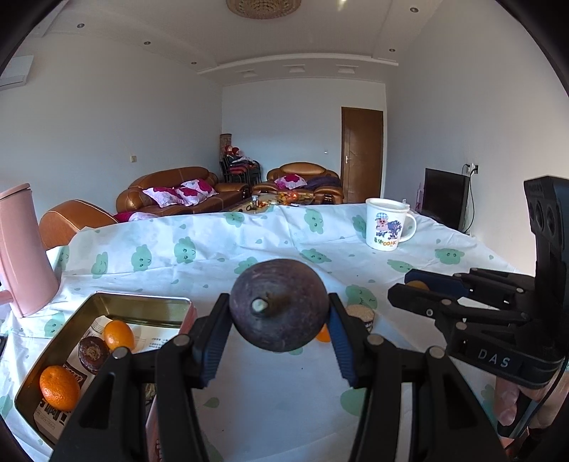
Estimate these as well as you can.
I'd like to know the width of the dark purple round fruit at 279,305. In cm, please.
4.6

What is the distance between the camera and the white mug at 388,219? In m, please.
0.389

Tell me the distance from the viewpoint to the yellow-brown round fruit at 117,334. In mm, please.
161

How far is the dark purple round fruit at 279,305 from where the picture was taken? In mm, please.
88

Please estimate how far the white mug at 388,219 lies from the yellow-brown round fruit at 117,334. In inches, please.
18.3

